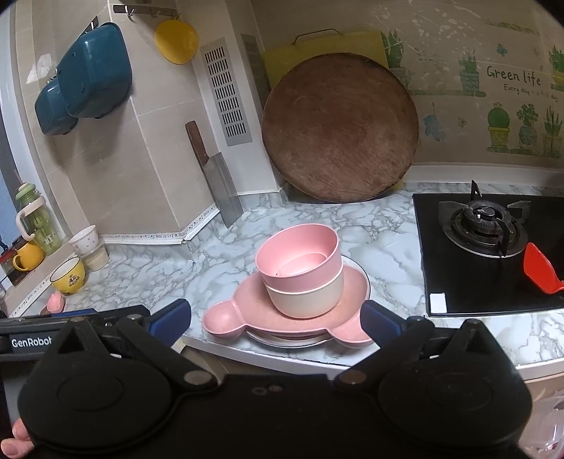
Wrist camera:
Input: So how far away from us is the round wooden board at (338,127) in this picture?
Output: 549 millimetres
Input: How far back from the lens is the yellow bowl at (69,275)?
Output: 570 millimetres
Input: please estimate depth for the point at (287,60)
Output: 575 millimetres
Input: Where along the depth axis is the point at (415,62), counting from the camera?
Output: 489 millimetres
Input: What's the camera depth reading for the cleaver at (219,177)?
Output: 671 millimetres
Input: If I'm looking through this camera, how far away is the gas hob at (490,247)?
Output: 357 millimetres
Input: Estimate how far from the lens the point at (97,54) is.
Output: 306 millimetres
